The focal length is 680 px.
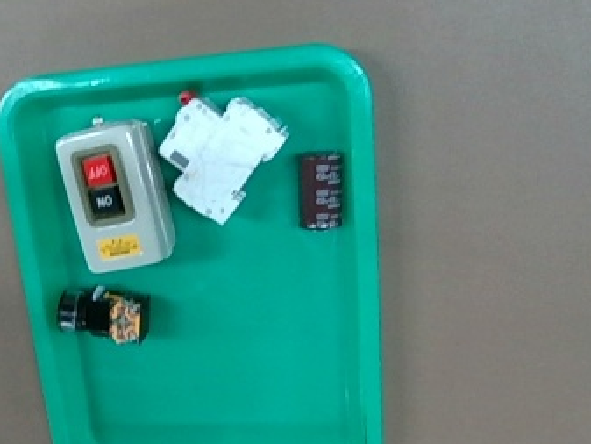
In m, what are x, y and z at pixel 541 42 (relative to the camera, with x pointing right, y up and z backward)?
(0.152, 0.111, -0.469)

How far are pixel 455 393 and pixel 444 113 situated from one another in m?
0.207

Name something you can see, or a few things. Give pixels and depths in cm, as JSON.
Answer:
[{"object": "grey switch box", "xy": [116, 197], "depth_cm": 45.2}, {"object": "green tray", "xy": [207, 425], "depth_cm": 54.2}, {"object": "white breaker", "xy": [221, 157], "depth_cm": 45.8}]

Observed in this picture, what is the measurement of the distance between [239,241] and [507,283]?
19.3cm

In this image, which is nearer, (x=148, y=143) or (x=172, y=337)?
(x=148, y=143)

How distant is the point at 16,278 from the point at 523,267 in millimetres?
384

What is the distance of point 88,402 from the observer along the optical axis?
543mm

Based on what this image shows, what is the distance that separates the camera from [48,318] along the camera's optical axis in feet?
1.638

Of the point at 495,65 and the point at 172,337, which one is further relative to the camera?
the point at 172,337

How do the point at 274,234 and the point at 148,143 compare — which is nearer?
the point at 148,143

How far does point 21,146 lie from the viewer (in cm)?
47.7

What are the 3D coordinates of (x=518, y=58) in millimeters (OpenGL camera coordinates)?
(140, 103, -471)

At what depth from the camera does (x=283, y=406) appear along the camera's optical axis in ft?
1.752

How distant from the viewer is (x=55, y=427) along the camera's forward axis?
0.520 meters

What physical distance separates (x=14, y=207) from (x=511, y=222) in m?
0.352

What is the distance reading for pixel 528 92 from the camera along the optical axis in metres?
0.476

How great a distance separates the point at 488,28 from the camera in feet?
1.537

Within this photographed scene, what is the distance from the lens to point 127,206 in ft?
1.487
